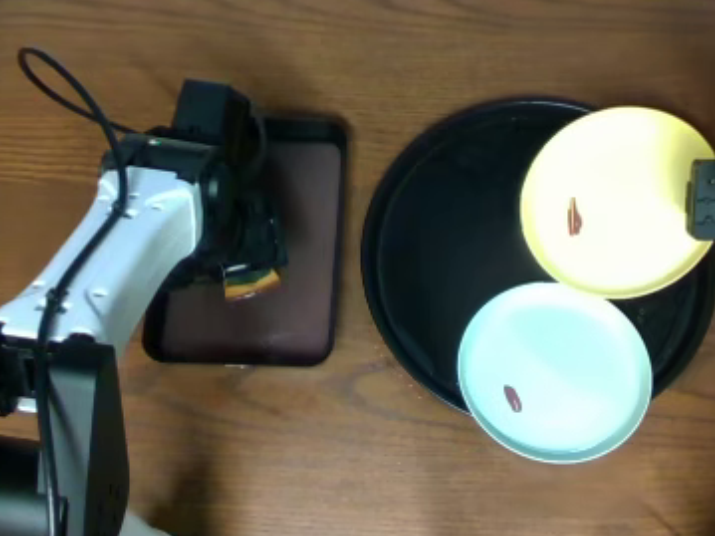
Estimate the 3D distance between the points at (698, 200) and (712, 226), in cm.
2.5
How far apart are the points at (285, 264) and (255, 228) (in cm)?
4.3
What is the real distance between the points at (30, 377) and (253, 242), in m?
0.34
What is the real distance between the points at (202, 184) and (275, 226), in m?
0.21
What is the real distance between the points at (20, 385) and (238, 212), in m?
0.31
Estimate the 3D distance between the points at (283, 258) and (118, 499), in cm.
35.0
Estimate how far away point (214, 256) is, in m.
0.76
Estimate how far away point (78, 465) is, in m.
0.45
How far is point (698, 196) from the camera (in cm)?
72.4
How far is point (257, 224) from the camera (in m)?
0.81
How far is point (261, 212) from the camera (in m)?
0.81
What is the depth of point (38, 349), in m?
0.47
